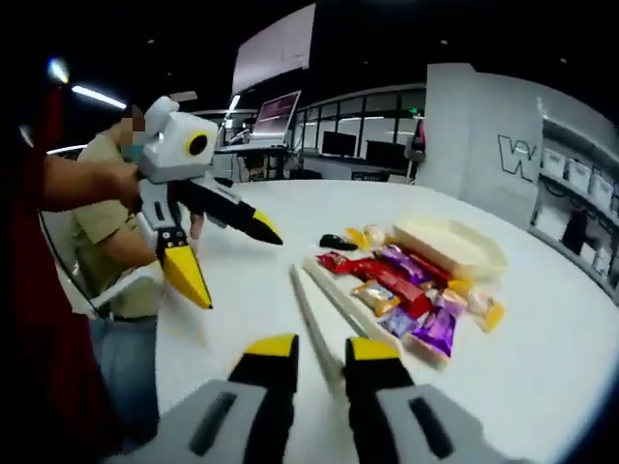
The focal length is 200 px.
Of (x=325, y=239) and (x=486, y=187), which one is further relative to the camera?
(x=486, y=187)

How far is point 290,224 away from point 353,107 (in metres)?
4.481

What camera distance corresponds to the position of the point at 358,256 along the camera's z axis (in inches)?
9.79

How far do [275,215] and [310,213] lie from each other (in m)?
0.070

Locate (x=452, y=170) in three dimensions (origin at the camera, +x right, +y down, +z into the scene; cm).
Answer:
(159.5, -86.8, 192.7)

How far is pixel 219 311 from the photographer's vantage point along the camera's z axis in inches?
5.71

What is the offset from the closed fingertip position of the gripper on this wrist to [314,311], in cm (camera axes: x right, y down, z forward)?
(-1.4, -0.1, 2.7)

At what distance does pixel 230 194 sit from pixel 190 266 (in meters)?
0.122

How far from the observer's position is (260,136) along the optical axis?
31.90 inches

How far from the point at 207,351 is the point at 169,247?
7.7 centimetres

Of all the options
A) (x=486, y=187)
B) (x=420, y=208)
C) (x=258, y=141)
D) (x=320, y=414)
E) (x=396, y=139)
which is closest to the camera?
(x=320, y=414)

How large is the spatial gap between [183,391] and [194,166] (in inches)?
7.57

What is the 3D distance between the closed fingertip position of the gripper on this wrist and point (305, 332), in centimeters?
2.7

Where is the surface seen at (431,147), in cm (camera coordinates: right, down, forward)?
(142.3, -120.6, 205.3)

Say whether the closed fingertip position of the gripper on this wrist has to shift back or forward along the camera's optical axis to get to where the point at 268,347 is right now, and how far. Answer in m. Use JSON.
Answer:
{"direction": "back", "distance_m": 0.040}

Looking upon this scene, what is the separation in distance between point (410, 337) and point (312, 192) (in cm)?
47.4

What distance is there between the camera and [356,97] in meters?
3.432

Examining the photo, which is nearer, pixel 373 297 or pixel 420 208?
pixel 373 297

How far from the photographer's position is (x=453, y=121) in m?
1.717

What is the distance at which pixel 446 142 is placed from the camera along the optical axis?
188.2cm

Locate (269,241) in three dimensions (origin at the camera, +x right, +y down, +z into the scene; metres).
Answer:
(-0.056, -0.002, 0.227)

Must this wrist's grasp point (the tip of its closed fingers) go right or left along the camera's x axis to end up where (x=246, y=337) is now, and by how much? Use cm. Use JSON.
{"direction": "left", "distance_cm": 6.3}

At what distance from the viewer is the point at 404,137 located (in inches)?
114.64

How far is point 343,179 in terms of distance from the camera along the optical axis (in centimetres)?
216.9

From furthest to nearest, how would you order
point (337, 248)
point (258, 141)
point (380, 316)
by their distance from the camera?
point (258, 141) → point (337, 248) → point (380, 316)

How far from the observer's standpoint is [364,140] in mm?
3633

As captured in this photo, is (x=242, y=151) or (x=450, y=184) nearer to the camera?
(x=242, y=151)
